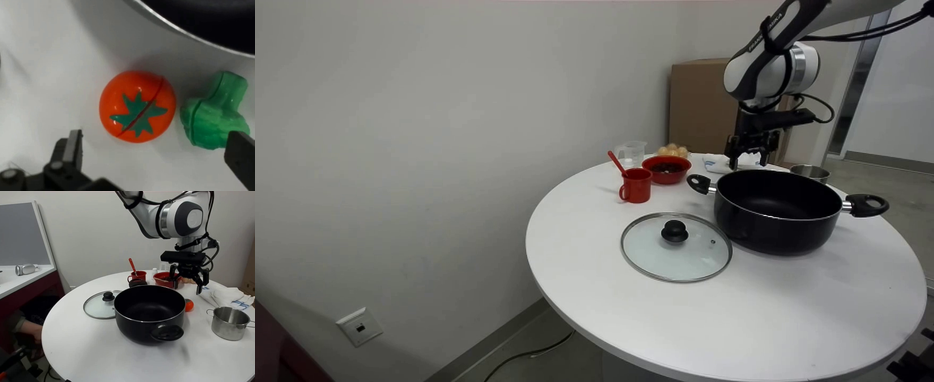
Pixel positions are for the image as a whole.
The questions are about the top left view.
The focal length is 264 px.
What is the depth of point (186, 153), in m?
0.25
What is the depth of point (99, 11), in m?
0.21
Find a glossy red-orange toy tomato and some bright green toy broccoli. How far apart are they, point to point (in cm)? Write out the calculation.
Glossy red-orange toy tomato: pixel (137, 107), depth ≈ 18.9 cm
Bright green toy broccoli: pixel (214, 117), depth ≈ 18.9 cm
Offset across the image ≈ 5.5 cm
Depth offset = 18.9 - 18.9 = 0.0 cm
Straight-line distance = sqrt(offset across the image^2 + depth offset^2) = sqrt(5.5^2 + 0.0^2) = 5.5 cm
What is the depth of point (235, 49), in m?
0.12
